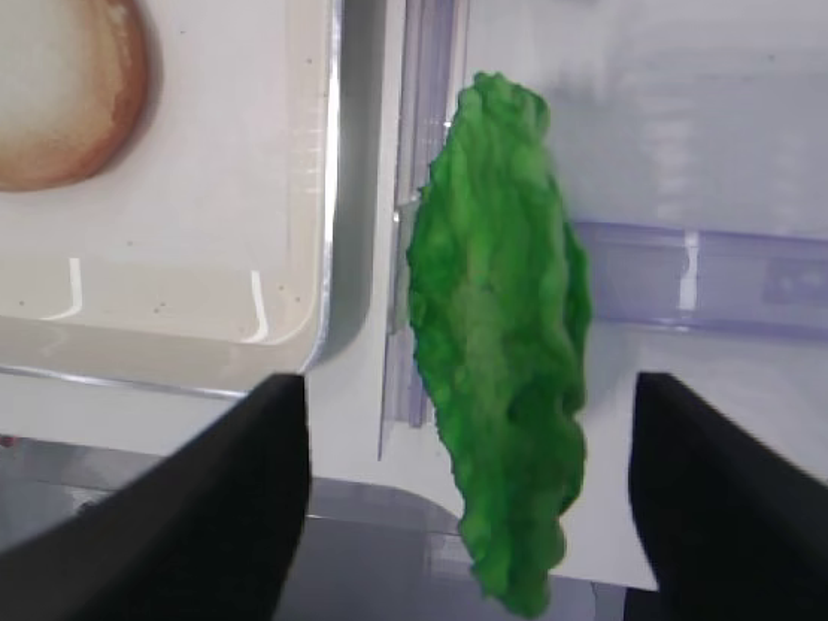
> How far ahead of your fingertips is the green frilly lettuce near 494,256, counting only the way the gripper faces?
Around 1.7 in forward.
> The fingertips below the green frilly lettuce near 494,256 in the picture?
Yes.
